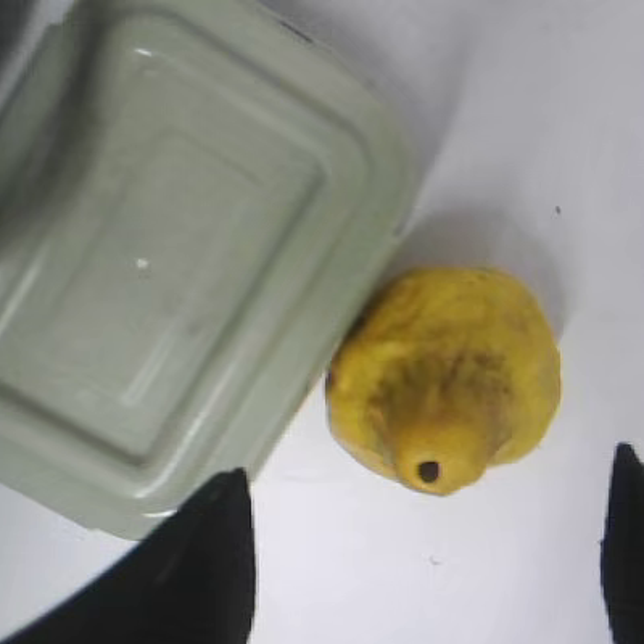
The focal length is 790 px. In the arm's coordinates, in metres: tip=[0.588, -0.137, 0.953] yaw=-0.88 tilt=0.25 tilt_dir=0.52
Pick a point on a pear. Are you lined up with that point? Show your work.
Pear: pixel (443, 377)
Spot straight below the gripper: (410, 399)
Offset right in the picture ≈ 0.009 m
Offset up in the picture ≈ 0.004 m
Picture right, in the arm's axes = (cos(yaw), sin(yaw)) = (cos(-0.88), sin(-0.88)) = (0.637, -0.771)
Picture up, in the arm's axes = (-sin(yaw), cos(yaw)) = (0.771, 0.637)
Move = offset right * picture right + offset up * picture up = 0.009 * (0.637, -0.771) + 0.004 * (0.771, 0.637) = (0.009, -0.004) m
Goal = tip + move = (0.588, -0.137) + (0.009, -0.004) = (0.597, -0.141) m
Distance to move = sqrt(0.009^2 + (-0.004)^2) = 0.010 m
Lined up (within 0.02 m)? 0.010 < 0.02, so yes
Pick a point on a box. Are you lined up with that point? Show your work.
Box: pixel (145, 272)
Spot straight below the gripper: (410, 399)
Offset right in the picture ≈ -0.070 m
Offset up in the picture ≈ 0.030 m
Picture right, in the arm's axes = (cos(yaw), sin(yaw)) = (cos(-0.88), sin(-0.88)) = (0.637, -0.771)
Picture up, in the arm's axes = (-sin(yaw), cos(yaw)) = (0.771, 0.637)
Move = offset right * picture right + offset up * picture up = -0.070 * (0.637, -0.771) + 0.030 * (0.771, 0.637) = (-0.021, 0.073) m
Goal = tip + move = (0.588, -0.137) + (-0.021, 0.073) = (0.567, -0.064) m
Distance to move = sqrt((-0.021)^2 + 0.073^2) = 0.076 m
Lined up (within 0.02 m)? 0.076 >= 0.02, so no
